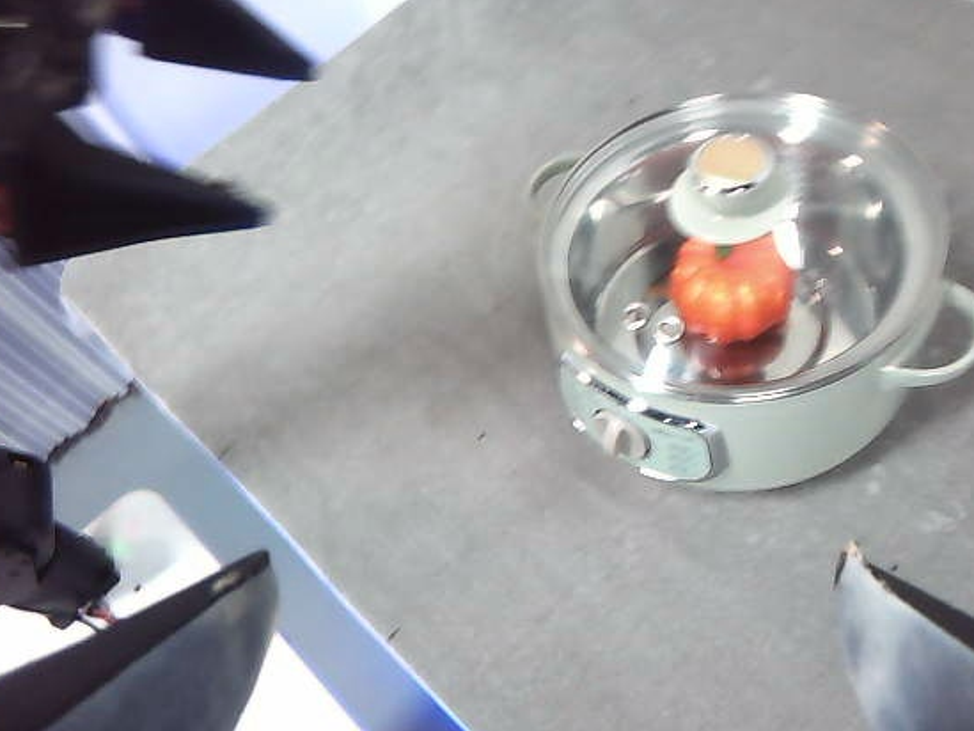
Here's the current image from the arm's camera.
the lid located at (856, 206) ahead of fingertips along the gripper's axis = 15.9 inches
tool-frame up/down offset to the lid located at (856, 206) = 0.5 inches up
lateral correction for the lid located at (856, 206) = 7.4 inches right
